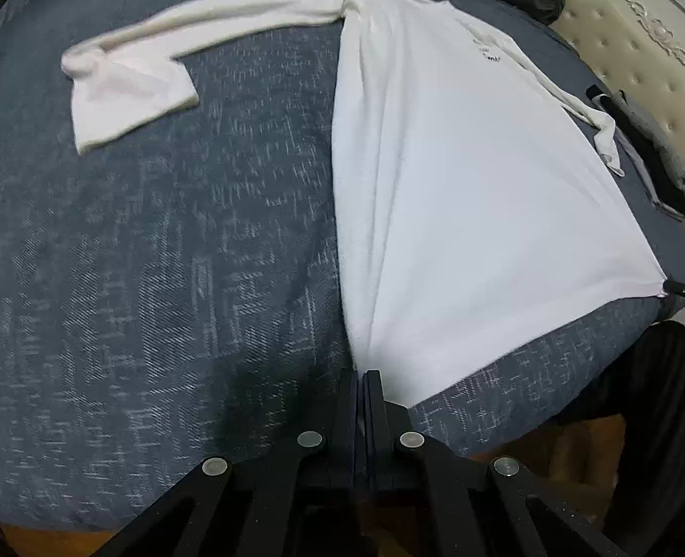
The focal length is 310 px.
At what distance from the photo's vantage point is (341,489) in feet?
0.207

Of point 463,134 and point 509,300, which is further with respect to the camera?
point 463,134

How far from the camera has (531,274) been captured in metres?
0.199

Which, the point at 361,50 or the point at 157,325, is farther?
the point at 361,50

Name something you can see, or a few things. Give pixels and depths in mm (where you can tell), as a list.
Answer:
- tufted headboard [656,57]
- blue-grey woven bedspread [157,281]: 137 mm
- white long-sleeved shirt [456,196]: 203 mm

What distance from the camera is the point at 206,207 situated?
0.160 meters

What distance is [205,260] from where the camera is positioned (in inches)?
5.83

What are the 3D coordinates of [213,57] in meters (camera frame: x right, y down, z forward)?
(-0.119, -0.204, 0.211)

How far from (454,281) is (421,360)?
2.11 inches

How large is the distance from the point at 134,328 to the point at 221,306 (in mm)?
47

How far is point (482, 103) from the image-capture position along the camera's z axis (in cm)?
27.3

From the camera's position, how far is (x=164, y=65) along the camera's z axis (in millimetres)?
185

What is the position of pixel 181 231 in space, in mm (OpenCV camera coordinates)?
(-88, -27, 151)

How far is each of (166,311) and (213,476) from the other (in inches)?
3.80

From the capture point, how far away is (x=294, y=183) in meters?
0.178

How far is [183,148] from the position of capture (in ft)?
0.558

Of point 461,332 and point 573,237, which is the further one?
point 573,237

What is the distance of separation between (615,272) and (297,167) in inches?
13.43
